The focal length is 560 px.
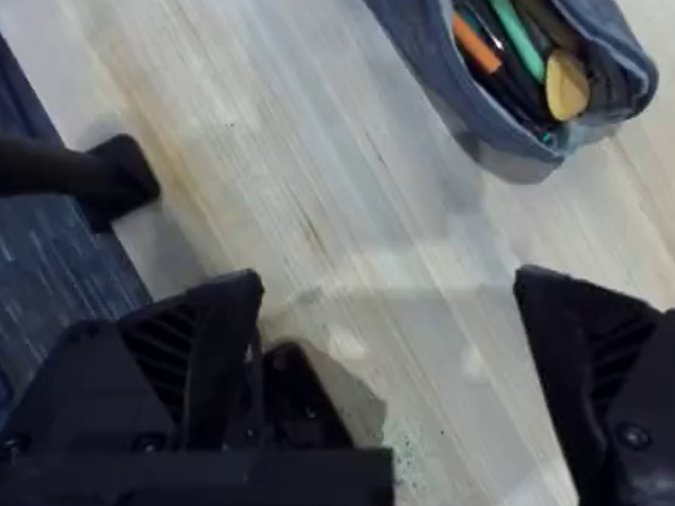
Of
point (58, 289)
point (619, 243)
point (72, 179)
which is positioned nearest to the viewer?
point (72, 179)

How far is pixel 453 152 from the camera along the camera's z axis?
1.184 feet

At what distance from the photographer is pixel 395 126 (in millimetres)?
363

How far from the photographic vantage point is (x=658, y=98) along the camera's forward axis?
1.146 feet

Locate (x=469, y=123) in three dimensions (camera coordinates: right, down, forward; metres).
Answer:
(0.082, -0.082, 0.343)

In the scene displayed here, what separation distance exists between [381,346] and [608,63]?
0.713 feet

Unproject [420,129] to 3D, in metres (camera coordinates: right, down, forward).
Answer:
(0.054, -0.081, 0.362)

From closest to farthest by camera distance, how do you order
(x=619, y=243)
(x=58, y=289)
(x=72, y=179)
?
(x=72, y=179), (x=619, y=243), (x=58, y=289)

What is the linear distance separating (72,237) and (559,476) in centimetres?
118.6

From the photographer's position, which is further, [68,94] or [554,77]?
[68,94]

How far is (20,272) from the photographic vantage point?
51.09 inches

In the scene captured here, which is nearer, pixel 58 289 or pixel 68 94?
pixel 68 94

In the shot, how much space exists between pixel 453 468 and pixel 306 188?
0.21m

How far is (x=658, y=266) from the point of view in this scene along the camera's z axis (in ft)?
1.16

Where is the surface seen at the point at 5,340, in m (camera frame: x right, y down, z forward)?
(-0.732, 0.193, 1.308)

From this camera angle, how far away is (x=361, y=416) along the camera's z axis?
14.64 inches

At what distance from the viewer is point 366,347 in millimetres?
370

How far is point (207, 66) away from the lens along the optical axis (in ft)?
1.22

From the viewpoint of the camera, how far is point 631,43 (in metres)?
0.27

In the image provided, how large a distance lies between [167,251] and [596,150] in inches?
11.37

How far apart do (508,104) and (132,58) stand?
0.799 ft

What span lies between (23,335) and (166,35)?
1143mm

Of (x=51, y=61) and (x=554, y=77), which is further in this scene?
(x=51, y=61)
